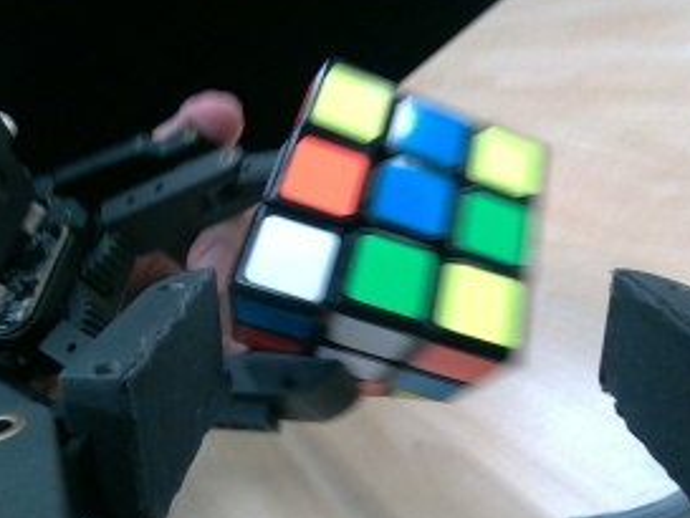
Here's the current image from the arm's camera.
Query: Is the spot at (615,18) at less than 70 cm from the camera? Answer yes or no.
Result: Yes.
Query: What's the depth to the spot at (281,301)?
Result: 11.1 cm.
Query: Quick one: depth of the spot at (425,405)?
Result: 26.1 cm.
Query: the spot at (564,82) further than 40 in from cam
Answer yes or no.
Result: No.
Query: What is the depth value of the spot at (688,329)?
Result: 7.5 cm.
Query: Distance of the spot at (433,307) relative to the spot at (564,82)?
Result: 36.5 cm.
